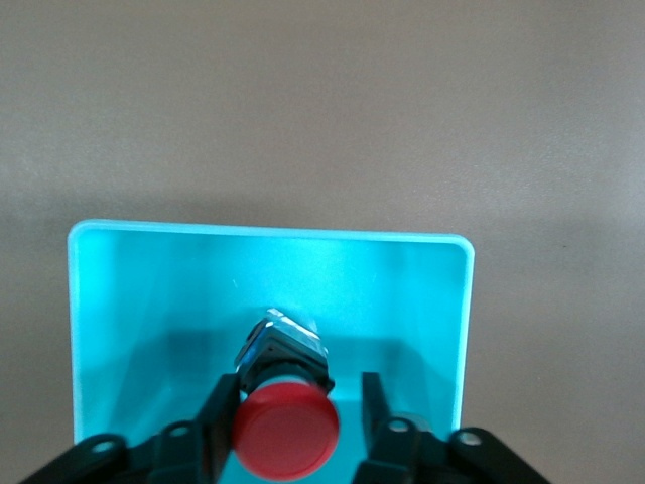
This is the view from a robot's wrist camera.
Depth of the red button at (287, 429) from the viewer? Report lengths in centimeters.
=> About 12.6 cm
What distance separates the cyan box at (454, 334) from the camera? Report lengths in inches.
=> About 5.9 in
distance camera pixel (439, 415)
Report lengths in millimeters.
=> About 160 mm
